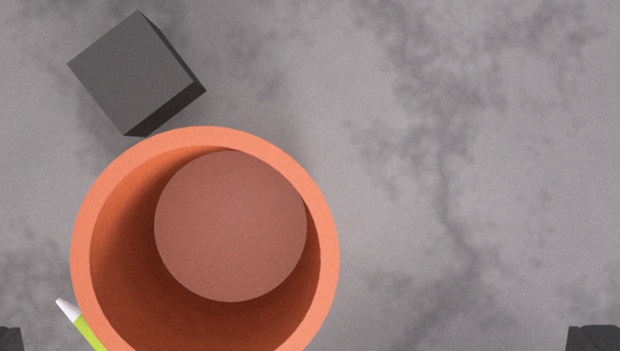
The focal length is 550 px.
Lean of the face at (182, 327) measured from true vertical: 2°
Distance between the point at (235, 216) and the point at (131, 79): 2 in
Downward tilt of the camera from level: 86°
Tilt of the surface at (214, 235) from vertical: 90°
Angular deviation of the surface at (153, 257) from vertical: 3°
